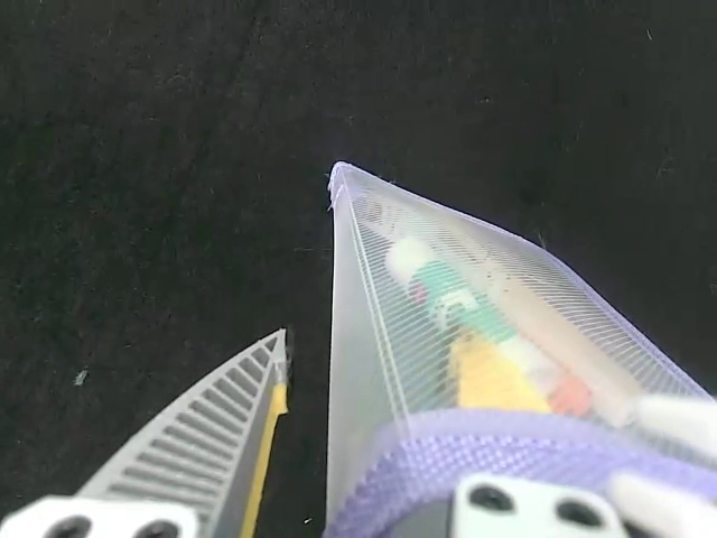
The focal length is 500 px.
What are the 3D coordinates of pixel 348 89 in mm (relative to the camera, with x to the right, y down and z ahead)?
(-5, -101, 287)

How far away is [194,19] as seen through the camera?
0.279m

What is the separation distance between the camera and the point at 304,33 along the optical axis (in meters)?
0.285

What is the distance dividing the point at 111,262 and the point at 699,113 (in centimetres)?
35.4

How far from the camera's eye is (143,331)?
0.888 feet

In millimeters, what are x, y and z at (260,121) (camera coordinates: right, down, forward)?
(-54, -81, 281)

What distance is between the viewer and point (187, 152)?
10.89 inches

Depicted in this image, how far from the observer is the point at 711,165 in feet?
1.012

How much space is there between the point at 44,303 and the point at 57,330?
1.6 cm

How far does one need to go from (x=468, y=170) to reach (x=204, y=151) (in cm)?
14.9

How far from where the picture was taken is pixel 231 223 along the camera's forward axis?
278 millimetres

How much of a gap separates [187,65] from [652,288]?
0.970 ft

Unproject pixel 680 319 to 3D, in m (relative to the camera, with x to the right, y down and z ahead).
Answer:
(0.192, 0.031, 0.303)

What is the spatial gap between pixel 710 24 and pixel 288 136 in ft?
0.892

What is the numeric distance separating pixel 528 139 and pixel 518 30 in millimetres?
64

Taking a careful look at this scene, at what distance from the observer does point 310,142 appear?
284mm

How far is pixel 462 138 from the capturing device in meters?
0.293

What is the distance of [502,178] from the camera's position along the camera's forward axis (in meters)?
0.294
